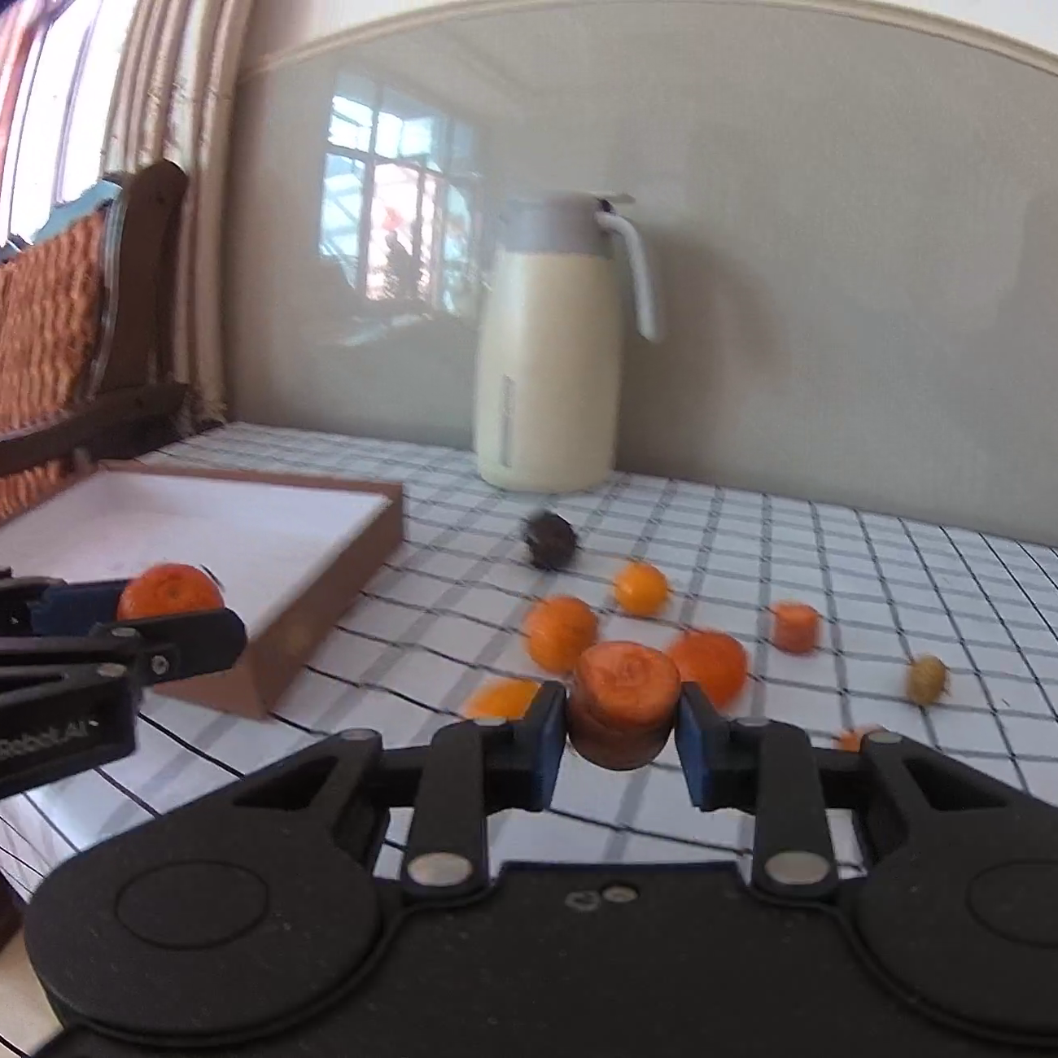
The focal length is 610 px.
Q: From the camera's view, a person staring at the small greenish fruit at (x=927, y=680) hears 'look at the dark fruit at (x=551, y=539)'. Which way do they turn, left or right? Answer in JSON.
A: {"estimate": "left"}
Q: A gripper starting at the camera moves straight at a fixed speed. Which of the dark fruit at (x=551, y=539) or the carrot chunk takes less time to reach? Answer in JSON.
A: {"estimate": "the carrot chunk"}
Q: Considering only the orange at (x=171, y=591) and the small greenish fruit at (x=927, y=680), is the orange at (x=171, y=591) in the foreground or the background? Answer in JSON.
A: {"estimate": "the foreground"}
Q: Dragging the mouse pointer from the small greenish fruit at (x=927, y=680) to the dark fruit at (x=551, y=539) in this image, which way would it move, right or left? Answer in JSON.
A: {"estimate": "left"}
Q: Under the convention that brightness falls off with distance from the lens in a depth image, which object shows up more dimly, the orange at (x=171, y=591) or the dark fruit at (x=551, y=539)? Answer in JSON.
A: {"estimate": "the dark fruit"}
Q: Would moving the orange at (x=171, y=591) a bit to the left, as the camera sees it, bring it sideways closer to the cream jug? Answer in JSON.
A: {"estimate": "no"}
